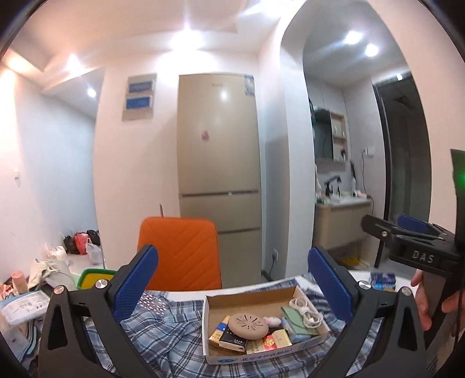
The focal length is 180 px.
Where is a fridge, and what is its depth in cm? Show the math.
Position in the image: (218, 180)
Opposite edges: (178, 181), (260, 178)
Size in pixels = sqrt((260 - 178)**2 + (181 - 178)**2) = 82 px
Physical size ~ 52.1 cm
Distance from the camera = focal length * physical size / size in pixels = 180 * 52.1 / 82 = 114.4 cm
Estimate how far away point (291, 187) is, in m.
1.279
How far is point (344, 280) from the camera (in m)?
0.069
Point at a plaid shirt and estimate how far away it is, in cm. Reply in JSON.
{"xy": [163, 334], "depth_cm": 26.7}
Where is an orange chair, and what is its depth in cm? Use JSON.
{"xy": [182, 253], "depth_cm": 65.6}
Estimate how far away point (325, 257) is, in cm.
9.0
